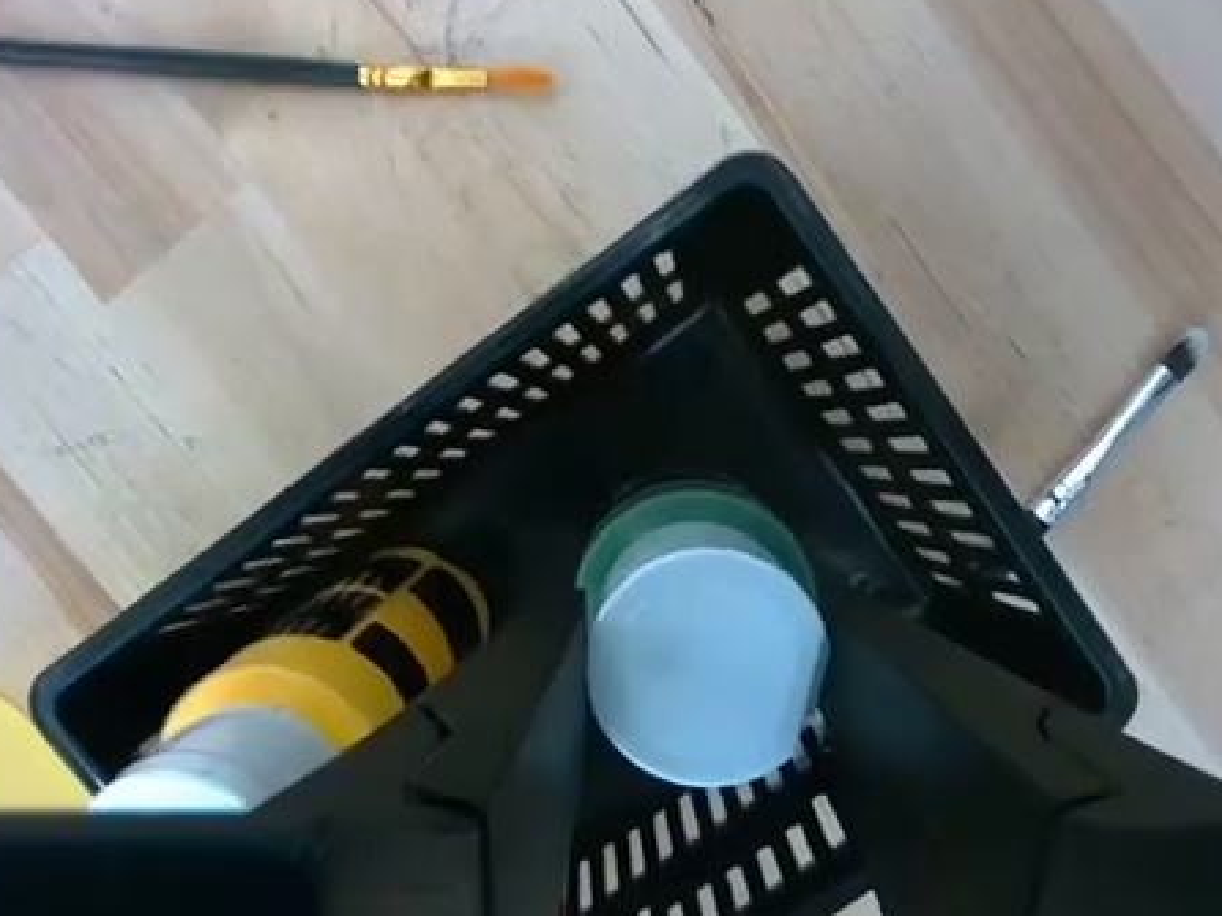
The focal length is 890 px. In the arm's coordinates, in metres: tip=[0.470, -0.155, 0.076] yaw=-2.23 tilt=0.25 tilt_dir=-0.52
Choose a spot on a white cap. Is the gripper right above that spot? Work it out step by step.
White cap: at (706, 638)
Going straight down, the gripper lands at: (707, 619)
Offset right in the image: about -0.001 m
Offset up in the image: about 0.002 m
Image right, in the arm's axes = (cos(yaw), sin(yaw)) = (cos(-2.23), sin(-2.23)) = (-0.612, -0.790)
Image up, in the arm's axes = (-sin(yaw), cos(yaw)) = (0.790, -0.612)
Move = offset right * image right + offset up * image up = -0.001 * (-0.612, -0.790) + 0.002 * (0.790, -0.612) = (0.002, 0.000) m
Goal = tip + move = (0.470, -0.155) + (0.002, 0.000) = (0.472, -0.155) m
Length of the move = sqrt(0.002^2 + 0.000^2) = 0.002 m
Lined up (within 0.02 m)? 0.002 < 0.02, so yes
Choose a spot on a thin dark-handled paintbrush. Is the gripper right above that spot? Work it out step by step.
Thin dark-handled paintbrush: at (220, 64)
Going straight down, the gripper lands at: (707, 619)
Offset right in the image: about -0.099 m
Offset up in the image: about 0.095 m
Image right, in the arm's axes = (cos(yaw), sin(yaw)) = (cos(-2.23), sin(-2.23)) = (-0.612, -0.790)
Image up, in the arm's axes = (-sin(yaw), cos(yaw)) = (0.790, -0.612)
Move = offset right * image right + offset up * image up = -0.099 * (-0.612, -0.790) + 0.095 * (0.790, -0.612) = (0.136, 0.020) m
Goal = tip + move = (0.470, -0.155) + (0.136, 0.020) = (0.606, -0.135) m
Length of the move = sqrt(0.136^2 + 0.020^2) = 0.137 m
Lined up (within 0.02 m)? 0.137 >= 0.02, so no
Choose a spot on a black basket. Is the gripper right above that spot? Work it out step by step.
Black basket: at (712, 359)
Going straight down, the gripper lands at: (707, 619)
Offset right in the image: about 0.005 m
Offset up in the image: about 0.033 m
Image right, in the arm's axes = (cos(yaw), sin(yaw)) = (cos(-2.23), sin(-2.23)) = (-0.612, -0.790)
Image up, in the arm's axes = (-sin(yaw), cos(yaw)) = (0.790, -0.612)
Move = offset right * image right + offset up * image up = 0.005 * (-0.612, -0.790) + 0.033 * (0.790, -0.612) = (0.023, -0.024) m
Goal = tip + move = (0.470, -0.155) + (0.023, -0.024) = (0.493, -0.179) m
Length of the move = sqrt(0.023^2 + (-0.024)^2) = 0.033 m
Lined up (within 0.02 m)? 0.033 >= 0.02, so no
